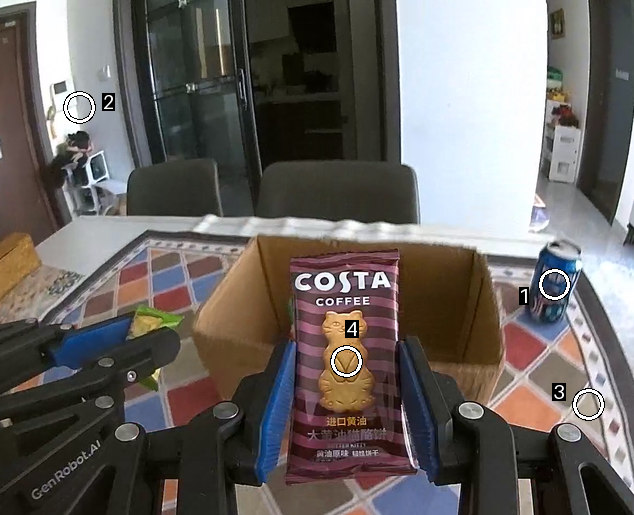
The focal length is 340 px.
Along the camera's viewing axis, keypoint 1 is 350 mm out.
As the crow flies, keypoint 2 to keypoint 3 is 2703 mm.
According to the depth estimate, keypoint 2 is 1726 mm from the camera.
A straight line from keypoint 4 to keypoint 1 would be 369 mm long.
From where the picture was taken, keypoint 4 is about 118 mm away.
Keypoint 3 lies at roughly 266 mm from the camera.
